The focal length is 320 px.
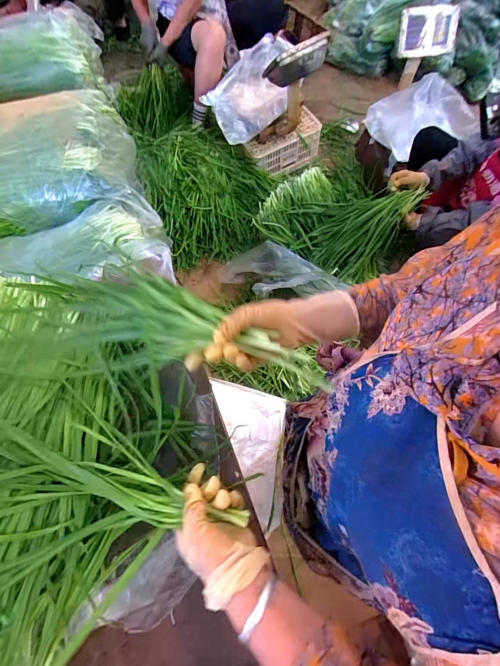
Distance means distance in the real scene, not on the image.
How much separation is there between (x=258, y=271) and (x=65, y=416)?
3.145ft

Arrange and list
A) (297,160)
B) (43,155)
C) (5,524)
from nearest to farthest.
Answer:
(5,524) < (43,155) < (297,160)

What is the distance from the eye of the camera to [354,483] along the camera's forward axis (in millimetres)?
274

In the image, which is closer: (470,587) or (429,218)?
(470,587)

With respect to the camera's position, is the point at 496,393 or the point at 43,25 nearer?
the point at 496,393

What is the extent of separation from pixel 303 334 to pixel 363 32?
2.147 metres

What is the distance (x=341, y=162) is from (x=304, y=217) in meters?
0.681

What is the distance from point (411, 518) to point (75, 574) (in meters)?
0.407

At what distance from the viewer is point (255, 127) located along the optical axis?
1.428 metres

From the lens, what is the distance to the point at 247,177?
5.057ft

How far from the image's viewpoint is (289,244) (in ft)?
3.969

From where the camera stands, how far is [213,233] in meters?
1.486

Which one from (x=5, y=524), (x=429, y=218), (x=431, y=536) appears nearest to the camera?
(x=431, y=536)

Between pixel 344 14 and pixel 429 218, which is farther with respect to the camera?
pixel 344 14

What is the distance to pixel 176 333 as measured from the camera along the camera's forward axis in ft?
1.321

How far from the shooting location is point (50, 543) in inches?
14.76

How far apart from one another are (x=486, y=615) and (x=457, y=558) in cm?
2.8

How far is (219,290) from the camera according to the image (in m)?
1.438

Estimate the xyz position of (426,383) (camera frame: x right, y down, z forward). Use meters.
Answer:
(0.134, 0.039, 0.238)

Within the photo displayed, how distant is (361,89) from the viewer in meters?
1.872

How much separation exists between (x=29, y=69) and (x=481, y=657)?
1.895 m

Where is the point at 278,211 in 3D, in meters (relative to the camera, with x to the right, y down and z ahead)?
(0.113, -0.464, 1.216)

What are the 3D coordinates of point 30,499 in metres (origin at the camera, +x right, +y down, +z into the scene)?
(-0.266, 0.202, 0.388)
